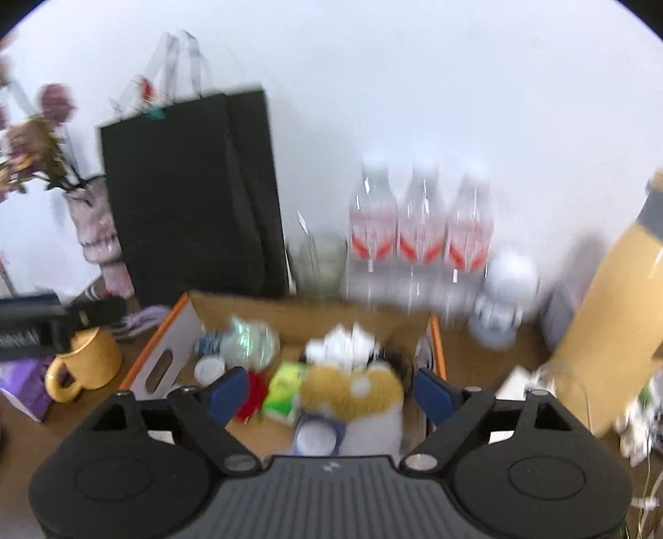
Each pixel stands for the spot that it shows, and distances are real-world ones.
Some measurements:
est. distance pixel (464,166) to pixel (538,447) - 15 in
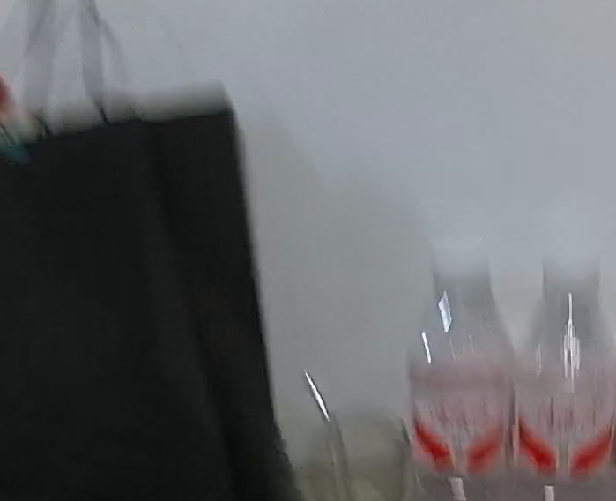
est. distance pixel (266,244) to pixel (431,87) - 6 in
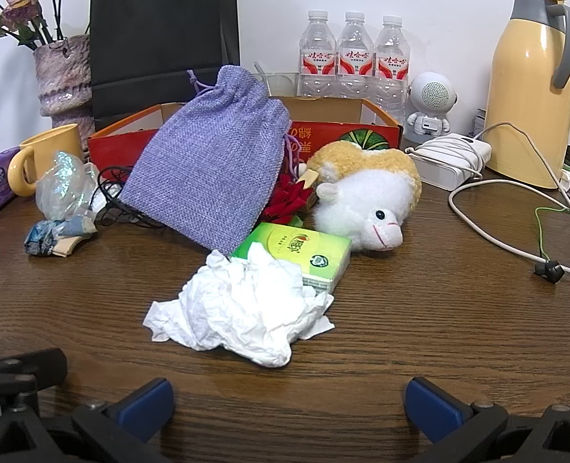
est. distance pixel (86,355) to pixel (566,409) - 8 in
